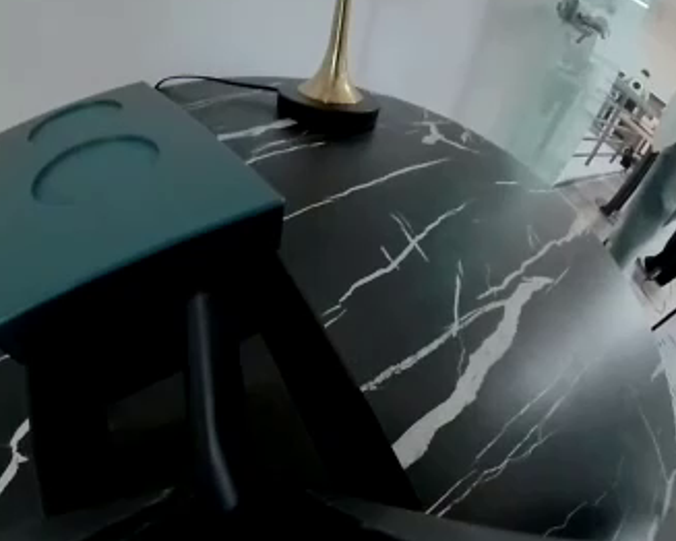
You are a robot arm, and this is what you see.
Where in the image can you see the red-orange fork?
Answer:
This image doesn't seem to have a red-orange fork in it.
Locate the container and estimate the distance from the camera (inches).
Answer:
(x=118, y=205), 4.8 in
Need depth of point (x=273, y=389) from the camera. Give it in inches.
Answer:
around 5.8 in
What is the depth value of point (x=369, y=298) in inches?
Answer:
around 8.1 in
